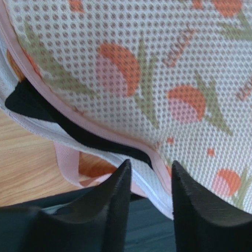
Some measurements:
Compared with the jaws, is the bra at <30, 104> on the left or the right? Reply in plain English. Should be left.
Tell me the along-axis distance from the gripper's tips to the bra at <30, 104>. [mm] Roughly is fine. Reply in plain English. Approx. 17mm.
